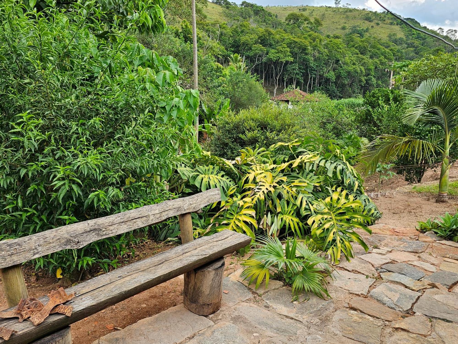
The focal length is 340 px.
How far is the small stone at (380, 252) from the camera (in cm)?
377.0
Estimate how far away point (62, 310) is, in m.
1.619
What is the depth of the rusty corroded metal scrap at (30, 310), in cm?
160.2
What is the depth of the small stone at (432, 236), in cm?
429.3
